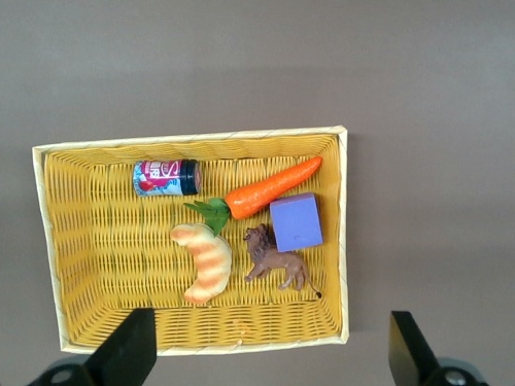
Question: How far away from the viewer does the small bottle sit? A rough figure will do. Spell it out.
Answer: fifty-one centimetres

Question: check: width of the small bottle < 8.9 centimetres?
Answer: yep

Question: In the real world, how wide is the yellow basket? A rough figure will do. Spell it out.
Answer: thirty-eight centimetres

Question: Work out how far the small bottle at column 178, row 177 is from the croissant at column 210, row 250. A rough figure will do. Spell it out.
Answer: eleven centimetres

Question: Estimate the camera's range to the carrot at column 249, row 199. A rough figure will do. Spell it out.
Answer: fifty-three centimetres

